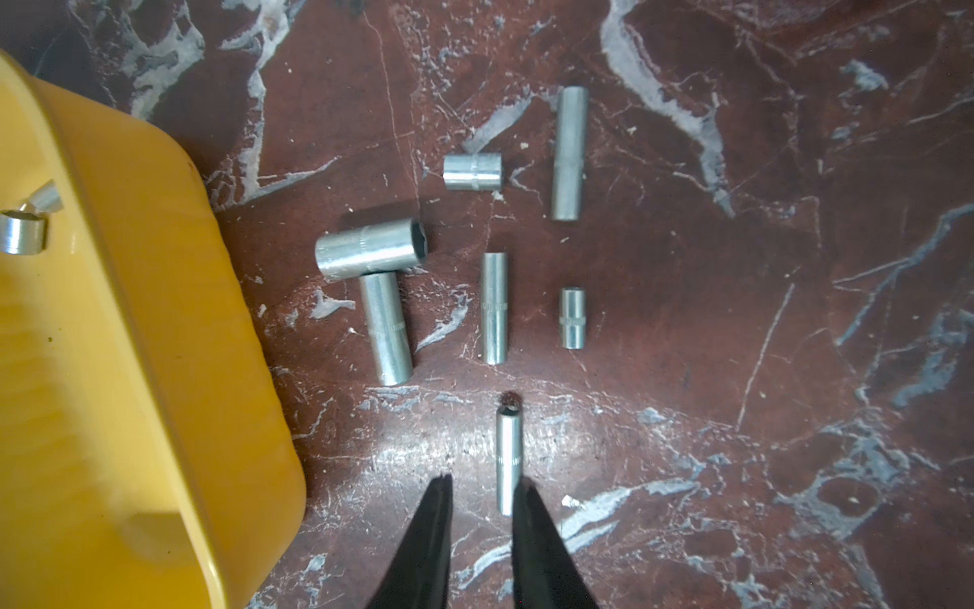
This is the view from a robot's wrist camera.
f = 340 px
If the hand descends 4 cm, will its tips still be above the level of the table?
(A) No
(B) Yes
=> (B) Yes
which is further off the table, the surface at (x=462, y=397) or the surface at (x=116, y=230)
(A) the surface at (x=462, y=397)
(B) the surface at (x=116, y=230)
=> (B) the surface at (x=116, y=230)
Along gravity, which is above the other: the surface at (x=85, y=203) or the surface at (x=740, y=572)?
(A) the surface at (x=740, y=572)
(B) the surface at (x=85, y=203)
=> (B) the surface at (x=85, y=203)
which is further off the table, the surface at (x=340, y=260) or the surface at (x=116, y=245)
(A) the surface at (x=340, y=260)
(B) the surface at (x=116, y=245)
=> (B) the surface at (x=116, y=245)
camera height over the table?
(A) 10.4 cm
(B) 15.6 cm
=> (B) 15.6 cm
